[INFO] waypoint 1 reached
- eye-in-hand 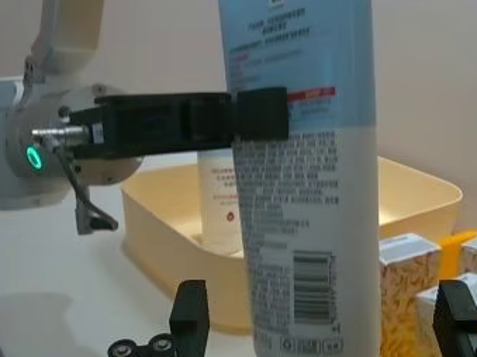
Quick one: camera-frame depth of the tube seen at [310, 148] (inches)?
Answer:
Its depth is about 7.3 inches.
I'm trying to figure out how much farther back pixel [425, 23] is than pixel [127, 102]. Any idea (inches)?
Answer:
Pixel [425, 23] is 17.4 inches farther back.
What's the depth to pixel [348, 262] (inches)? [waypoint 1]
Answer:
Close to 7.2 inches.
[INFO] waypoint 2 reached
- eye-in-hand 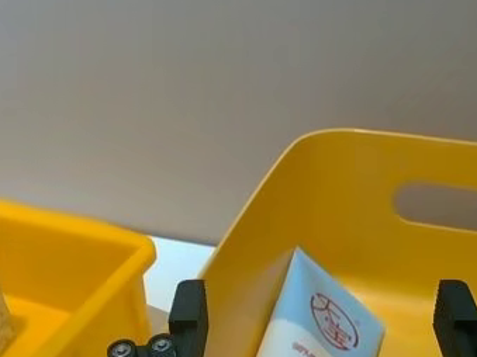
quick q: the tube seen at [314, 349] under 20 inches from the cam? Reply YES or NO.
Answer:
YES
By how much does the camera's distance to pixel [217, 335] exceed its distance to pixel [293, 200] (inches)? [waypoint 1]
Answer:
The gap is 11.4 inches.
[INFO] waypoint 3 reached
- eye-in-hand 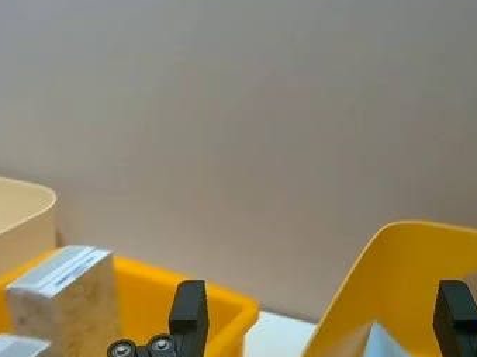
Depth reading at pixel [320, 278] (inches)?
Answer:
Maybe 18.2 inches.
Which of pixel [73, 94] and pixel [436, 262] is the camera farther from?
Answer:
Probably pixel [73, 94].
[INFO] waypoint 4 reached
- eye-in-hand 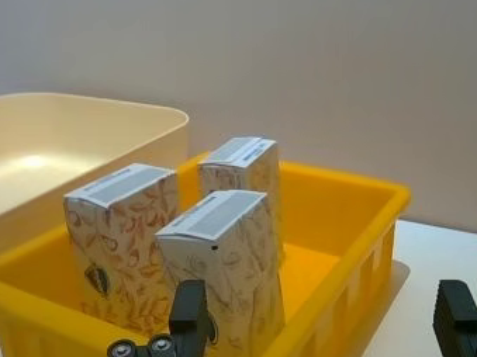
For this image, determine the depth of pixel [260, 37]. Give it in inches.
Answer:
I'd estimate 20.6 inches.
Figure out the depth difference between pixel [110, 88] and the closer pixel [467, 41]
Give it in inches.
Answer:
Looks like 7.6 inches.
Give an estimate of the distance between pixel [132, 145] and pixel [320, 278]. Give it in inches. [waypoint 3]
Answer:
About 8.0 inches apart.
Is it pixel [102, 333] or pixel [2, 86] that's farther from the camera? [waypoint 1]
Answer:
Pixel [102, 333] is more distant.
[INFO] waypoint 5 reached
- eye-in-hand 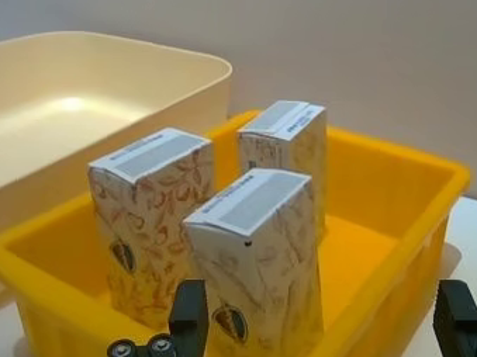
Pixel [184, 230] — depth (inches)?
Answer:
It's roughly 9.7 inches from the lens.
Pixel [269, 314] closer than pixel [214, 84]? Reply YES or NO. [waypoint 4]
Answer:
YES
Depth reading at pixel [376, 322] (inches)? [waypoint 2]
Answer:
Depth: 13.4 inches.
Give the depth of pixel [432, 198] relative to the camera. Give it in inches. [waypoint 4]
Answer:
Estimated at 19.5 inches.
